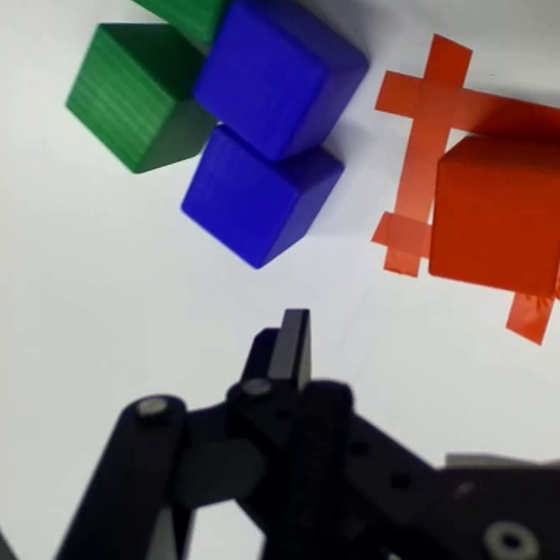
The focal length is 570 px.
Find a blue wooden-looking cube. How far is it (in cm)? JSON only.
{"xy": [284, 70], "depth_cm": 22.4}
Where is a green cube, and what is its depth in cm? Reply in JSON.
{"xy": [132, 103], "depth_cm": 25.9}
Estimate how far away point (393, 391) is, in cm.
32.5
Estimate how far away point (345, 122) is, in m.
0.276
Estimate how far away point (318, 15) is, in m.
0.262
